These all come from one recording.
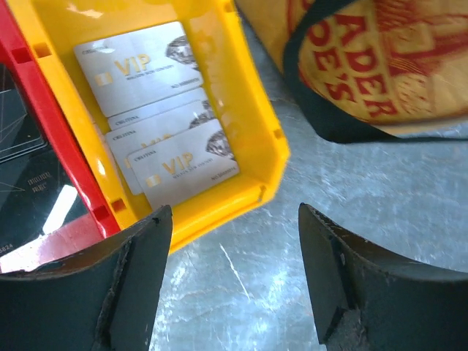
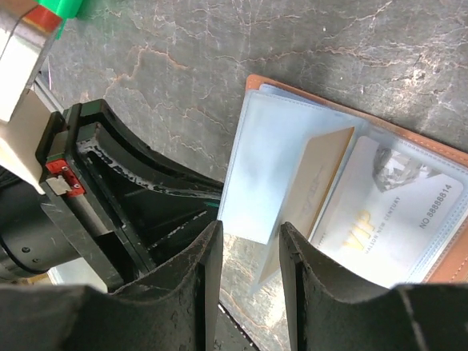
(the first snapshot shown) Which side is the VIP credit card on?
left
